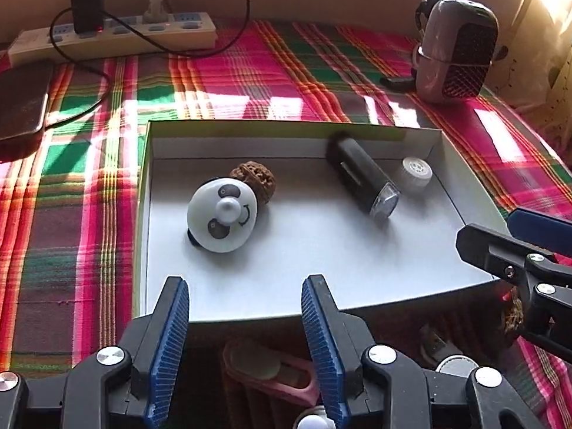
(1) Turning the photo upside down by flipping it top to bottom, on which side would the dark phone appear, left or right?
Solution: left
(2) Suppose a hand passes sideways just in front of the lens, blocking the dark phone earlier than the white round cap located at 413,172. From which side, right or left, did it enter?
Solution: left
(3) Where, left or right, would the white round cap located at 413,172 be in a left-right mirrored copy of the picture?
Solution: left
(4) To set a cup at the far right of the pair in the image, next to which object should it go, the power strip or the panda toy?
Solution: the panda toy
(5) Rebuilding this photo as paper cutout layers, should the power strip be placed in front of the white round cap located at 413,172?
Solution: no
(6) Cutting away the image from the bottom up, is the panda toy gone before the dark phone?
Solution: yes
